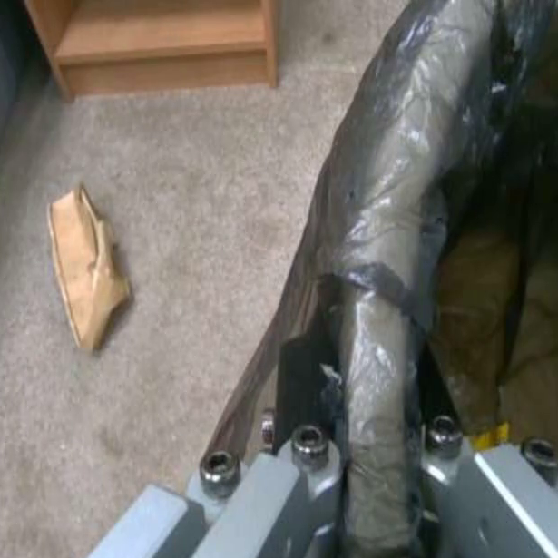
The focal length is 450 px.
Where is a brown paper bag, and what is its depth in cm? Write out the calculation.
Pixel: (86, 266)
Opposite edges: (68, 192), (106, 330)
Apparent size = sqrt((106 - 68)^2 + (330 - 192)^2) = 143 px
Actual size ≈ 18.6 cm
Distance = focal length * actual size / apparent size = 450 * 18.6 / 143 = 58.5 cm
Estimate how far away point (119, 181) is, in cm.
72.0
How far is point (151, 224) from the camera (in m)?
0.67
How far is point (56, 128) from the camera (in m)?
0.79
